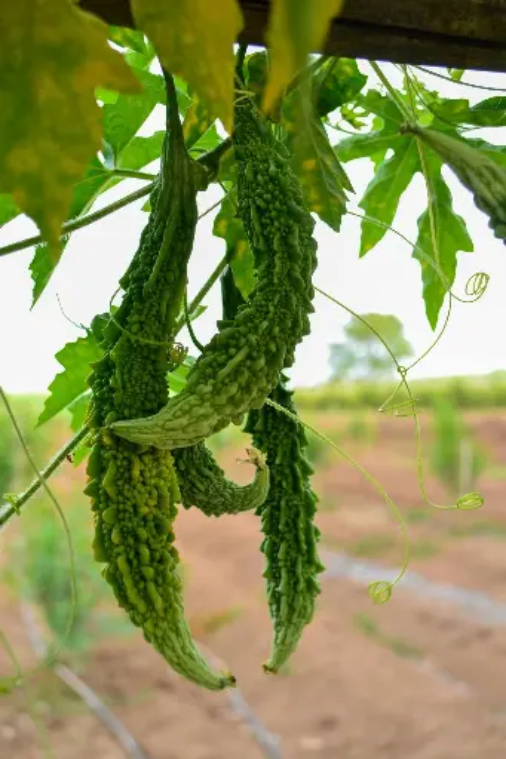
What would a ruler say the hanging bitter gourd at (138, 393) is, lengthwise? 8.7 inches
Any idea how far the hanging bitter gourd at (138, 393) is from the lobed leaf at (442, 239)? 9.7 inches
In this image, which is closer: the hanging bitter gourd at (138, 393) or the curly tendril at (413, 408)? the hanging bitter gourd
